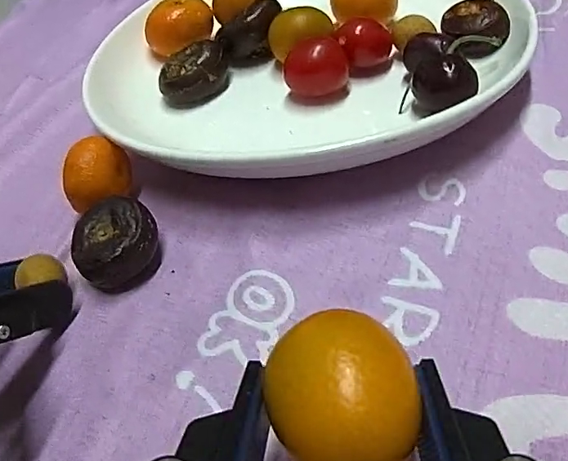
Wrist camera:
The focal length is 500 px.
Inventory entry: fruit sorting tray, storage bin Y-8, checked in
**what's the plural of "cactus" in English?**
The plural of "cactus" is "cacti", though "cactuses" is also accepted.

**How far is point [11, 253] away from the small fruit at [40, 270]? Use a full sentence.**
The actual distance between point [11, 253] and the small fruit at [40, 270] is close to 0.056m.

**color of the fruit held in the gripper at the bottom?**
The fruit in the gripper is orange.

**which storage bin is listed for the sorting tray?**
Bin Y-8

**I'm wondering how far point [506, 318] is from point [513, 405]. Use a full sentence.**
The real-world distance between point [513, 405] and point [506, 318] is approximately 0.032m.

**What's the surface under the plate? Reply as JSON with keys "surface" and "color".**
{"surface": "printed cloth", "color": "light purple"}

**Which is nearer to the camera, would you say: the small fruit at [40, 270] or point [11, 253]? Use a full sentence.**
From the camera's viewpoint, the closer of the small fruit at [40, 270] and point [11, 253] is the small fruit at [40, 270].

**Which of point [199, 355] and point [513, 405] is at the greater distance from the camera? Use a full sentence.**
Between point [513, 405] and point [199, 355], the one that lies farther from the camera is point [199, 355].

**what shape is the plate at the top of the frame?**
Oval

